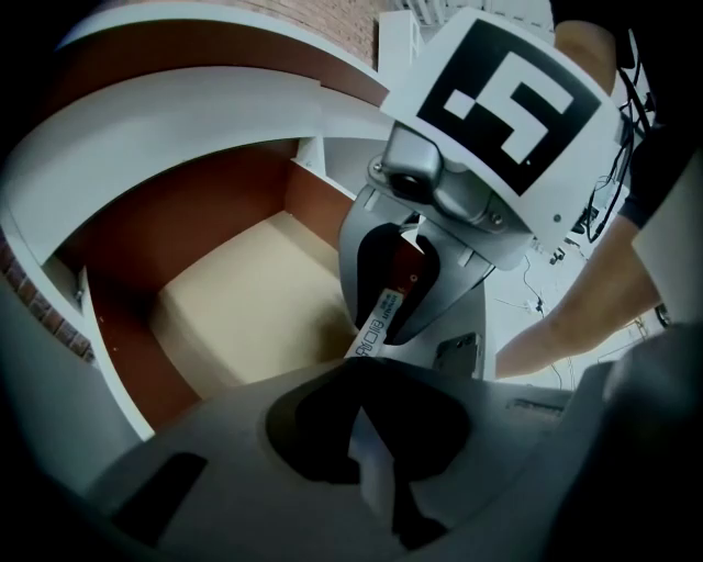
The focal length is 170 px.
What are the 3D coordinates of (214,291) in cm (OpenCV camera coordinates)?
(-18.2, 1.6, 17.7)

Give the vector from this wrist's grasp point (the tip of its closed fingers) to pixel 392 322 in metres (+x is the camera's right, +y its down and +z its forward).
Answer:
(0.025, -0.015, 0.034)

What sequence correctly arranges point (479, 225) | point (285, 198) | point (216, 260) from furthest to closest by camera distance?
point (285, 198) > point (216, 260) > point (479, 225)

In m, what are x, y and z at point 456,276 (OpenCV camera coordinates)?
(0.073, -0.002, 0.110)

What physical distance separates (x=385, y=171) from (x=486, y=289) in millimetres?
120

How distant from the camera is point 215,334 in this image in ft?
0.51

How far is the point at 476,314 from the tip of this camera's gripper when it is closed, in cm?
8.8

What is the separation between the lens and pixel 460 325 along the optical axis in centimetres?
12.0

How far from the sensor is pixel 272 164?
0.628ft

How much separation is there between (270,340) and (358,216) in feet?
0.56

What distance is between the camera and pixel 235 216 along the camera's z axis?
20.0cm

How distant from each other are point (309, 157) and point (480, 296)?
0.28 meters

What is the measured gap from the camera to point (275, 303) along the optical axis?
0.20 metres

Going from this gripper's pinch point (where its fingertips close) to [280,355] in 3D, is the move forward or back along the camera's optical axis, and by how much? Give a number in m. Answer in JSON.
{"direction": "forward", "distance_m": 0.068}

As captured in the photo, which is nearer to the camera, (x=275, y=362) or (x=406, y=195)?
(x=406, y=195)

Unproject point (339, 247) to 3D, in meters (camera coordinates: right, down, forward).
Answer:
(-0.013, -0.026, 0.137)

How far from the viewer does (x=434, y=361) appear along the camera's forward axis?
10.7cm

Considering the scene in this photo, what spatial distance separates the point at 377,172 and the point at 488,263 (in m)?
0.10

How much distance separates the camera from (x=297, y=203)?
0.859 feet

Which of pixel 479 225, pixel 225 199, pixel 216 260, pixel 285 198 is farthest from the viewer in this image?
pixel 285 198

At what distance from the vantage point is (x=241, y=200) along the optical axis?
0.19 metres

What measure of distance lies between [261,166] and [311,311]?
0.21 metres

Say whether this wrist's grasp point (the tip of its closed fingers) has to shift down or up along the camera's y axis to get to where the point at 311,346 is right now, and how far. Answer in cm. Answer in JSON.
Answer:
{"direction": "down", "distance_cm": 3.2}

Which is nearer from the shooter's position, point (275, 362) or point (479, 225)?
point (479, 225)

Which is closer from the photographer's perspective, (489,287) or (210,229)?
(489,287)

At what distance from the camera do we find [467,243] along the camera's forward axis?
0.328ft

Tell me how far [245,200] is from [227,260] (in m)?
0.09
